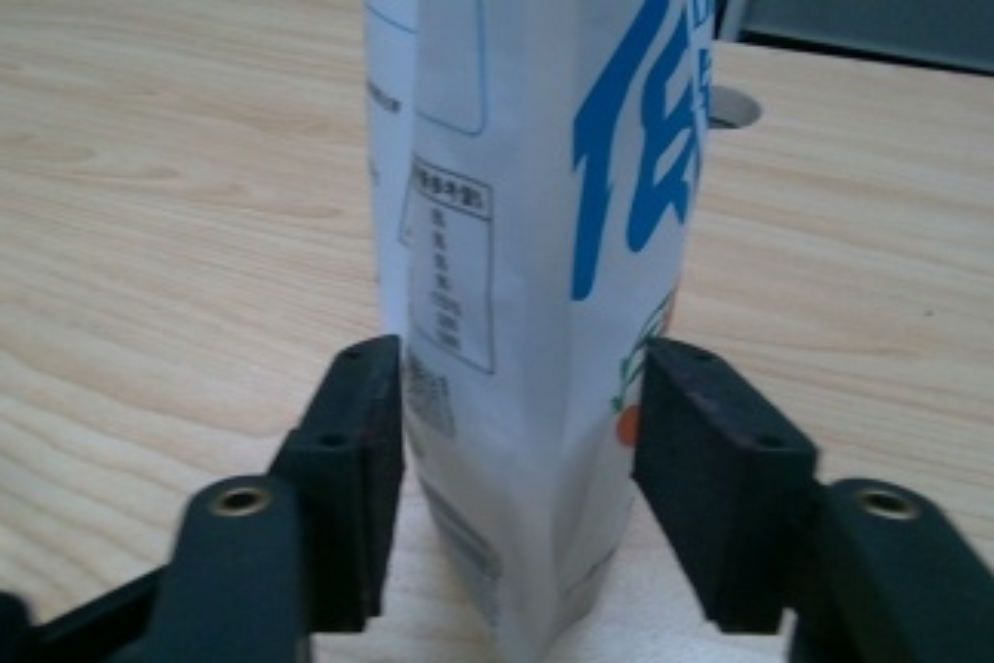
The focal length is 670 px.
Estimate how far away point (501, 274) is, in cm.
7.9
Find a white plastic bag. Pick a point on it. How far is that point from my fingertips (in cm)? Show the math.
Where the fingertips would meet: pixel (521, 407), depth ≈ 11.2 cm
White plastic bag: pixel (562, 84), depth ≈ 6.8 cm
Forward = object depth - fingertip depth = 6.8 - 11.2 = -4.4 cm
Right of the fingertips ≈ 0.1 cm
Down from the fingertips ≈ -3.6 cm
Distance = sqrt(forward^2 + right^2 + down^2) = sqrt((-4.4)^2 + 0.1^2 + (-3.6)^2) = 5.7 cm
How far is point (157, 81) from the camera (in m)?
0.361
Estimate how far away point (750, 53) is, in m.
0.366
